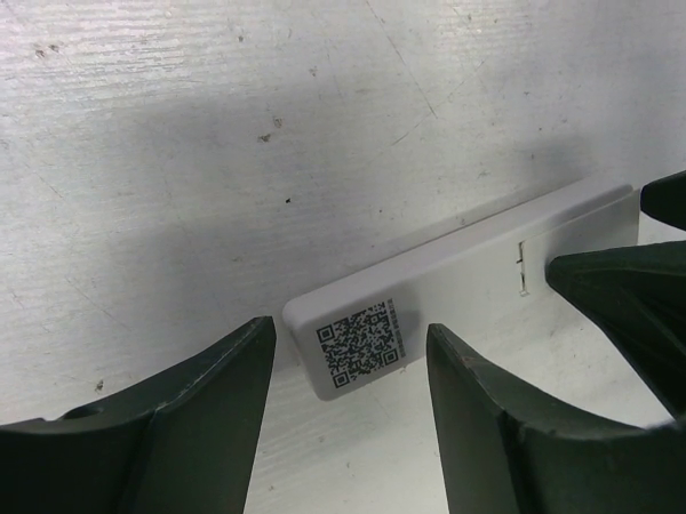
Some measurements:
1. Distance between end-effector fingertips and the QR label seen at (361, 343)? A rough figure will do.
1 cm.
